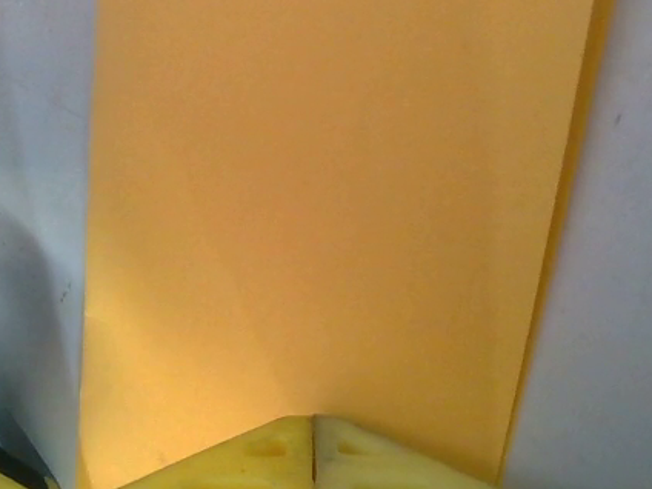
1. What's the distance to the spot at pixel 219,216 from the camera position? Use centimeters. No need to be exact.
11 centimeters.
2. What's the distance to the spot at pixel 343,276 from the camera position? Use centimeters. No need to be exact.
9 centimeters.
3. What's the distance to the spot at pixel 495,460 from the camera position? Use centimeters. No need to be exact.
8 centimeters.
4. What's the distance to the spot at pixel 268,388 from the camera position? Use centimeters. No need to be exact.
11 centimeters.
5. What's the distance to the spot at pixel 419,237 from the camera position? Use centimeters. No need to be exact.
8 centimeters.
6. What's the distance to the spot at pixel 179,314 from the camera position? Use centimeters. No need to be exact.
12 centimeters.
